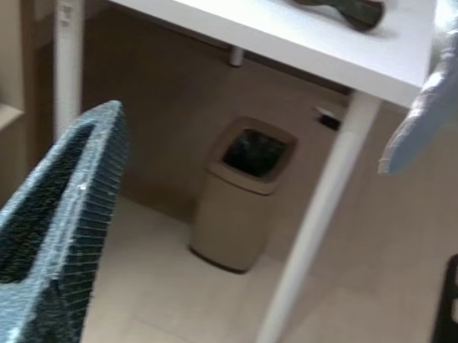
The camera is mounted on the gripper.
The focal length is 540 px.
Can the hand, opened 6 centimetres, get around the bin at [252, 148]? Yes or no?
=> no
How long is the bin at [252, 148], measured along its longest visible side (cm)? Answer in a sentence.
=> Along its longest axis, the bin at [252, 148] measures 34.6 centimetres.
